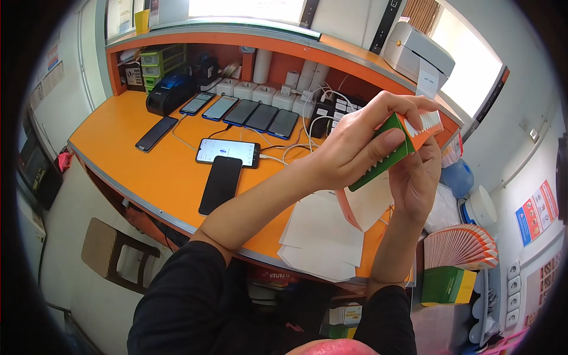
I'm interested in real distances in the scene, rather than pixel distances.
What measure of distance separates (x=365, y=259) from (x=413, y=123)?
0.355 meters

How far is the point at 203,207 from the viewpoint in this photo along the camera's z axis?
1.164 feet

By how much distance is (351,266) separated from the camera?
34.4cm

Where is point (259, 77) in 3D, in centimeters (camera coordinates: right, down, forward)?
(-15.1, -43.3, 68.2)

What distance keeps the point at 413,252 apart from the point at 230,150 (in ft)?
1.549

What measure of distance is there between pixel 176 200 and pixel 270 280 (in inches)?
23.10

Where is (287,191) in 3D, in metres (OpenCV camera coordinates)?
(-0.008, 0.015, 0.205)

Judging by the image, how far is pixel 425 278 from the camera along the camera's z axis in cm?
36.2

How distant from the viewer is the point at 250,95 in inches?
24.77

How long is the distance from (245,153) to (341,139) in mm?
362

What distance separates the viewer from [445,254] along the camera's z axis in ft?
1.119

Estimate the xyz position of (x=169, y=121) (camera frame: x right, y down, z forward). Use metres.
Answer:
(-0.424, -0.194, 0.483)

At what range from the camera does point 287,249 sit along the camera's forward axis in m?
0.343

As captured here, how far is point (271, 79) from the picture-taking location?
2.274 ft

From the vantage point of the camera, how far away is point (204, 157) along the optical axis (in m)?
0.429

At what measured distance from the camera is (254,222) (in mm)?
238
